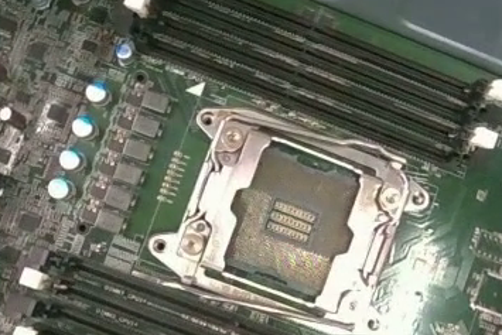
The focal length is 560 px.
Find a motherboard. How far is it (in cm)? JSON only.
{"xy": [219, 205], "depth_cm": 22.3}
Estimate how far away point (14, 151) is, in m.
0.228
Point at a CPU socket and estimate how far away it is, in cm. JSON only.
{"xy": [286, 233], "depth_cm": 23.1}
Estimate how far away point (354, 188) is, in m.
0.232
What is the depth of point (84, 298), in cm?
22.4
